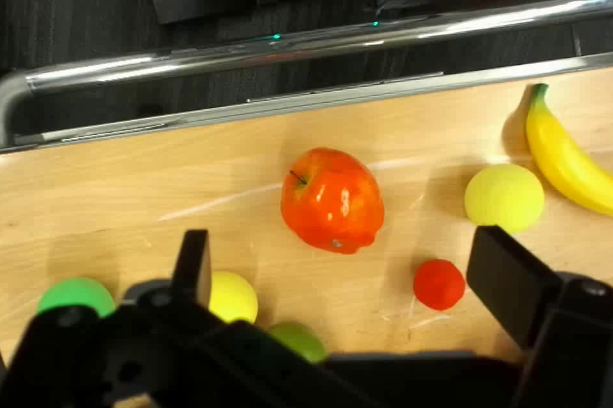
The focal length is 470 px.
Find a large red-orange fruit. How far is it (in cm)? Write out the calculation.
Pixel: (332, 201)
Edges: (285, 176), (381, 227)
Span in pixels = √((381 − 285)² + (227 − 176)²) = 109 px
Real span ≈ 8.4 cm
Distance from the camera = focal length × real span / span in pixels = 470 × 8.4 / 109 = 36.2 cm
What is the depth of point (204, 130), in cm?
39.2
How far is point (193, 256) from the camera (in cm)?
13.3
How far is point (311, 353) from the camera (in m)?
0.394
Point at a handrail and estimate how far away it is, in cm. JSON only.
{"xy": [271, 51], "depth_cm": 40.6}
